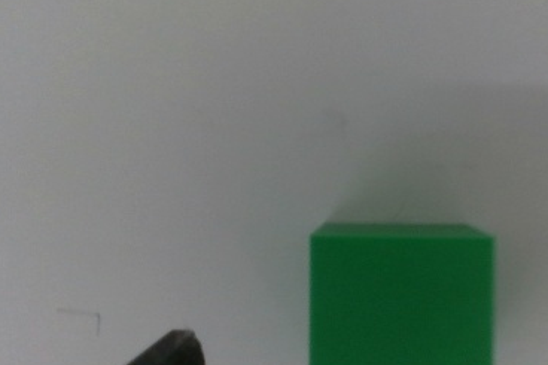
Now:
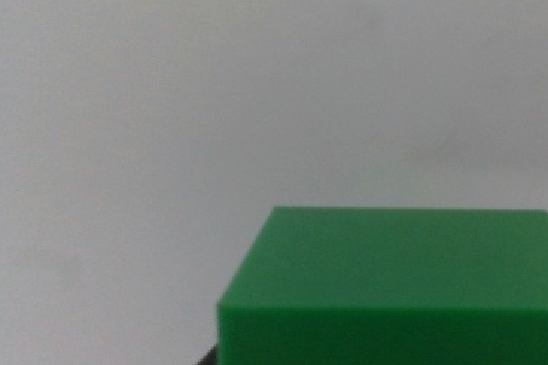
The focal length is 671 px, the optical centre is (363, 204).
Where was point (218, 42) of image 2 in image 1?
[229, 146]
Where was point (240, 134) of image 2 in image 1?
[245, 214]
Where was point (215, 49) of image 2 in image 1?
[227, 152]
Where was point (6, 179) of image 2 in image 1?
[70, 251]
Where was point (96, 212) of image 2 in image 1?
[136, 275]
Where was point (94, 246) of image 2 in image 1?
[134, 301]
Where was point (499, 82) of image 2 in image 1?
[441, 172]
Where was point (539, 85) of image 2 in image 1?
[471, 174]
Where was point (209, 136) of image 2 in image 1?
[222, 216]
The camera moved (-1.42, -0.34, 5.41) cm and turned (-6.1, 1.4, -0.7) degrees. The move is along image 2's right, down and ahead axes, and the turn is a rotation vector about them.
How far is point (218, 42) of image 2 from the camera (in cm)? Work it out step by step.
Same point in image 1: (229, 146)
Lens distortion: small
With the camera's turn undone = (229, 146) rotated by (6.1, -1.4, 0.7) degrees = (211, 71)
Disparity in y = 71 - 42 = 29 px
Pixels from centre = 71 - 204 = -133 px
Depth = (focal length * move down - pixels from centre * move ahead) / disparity = (671 * (-0.34) - (-133) * 5.41) / 29 = (-228.14 - (-719.53)) / 29 = 491.39 / 29 = 16.9 cm
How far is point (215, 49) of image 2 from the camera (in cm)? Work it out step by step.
Same point in image 1: (227, 152)
Lens distortion: small
With the camera's turn undone = (227, 152) rotated by (6.1, -1.4, 0.7) degrees = (209, 77)
Disparity in y = 77 - 49 = 28 px
Pixels from centre = 77 - 204 = -127 px
Depth = (focal length * move down - pixels from centre * move ahead) / disparity = (671 * (-0.34) - (-127) * 5.41) / 28 = (-228.14 - (-687.07)) / 28 = 458.93 / 28 = 16.4 cm
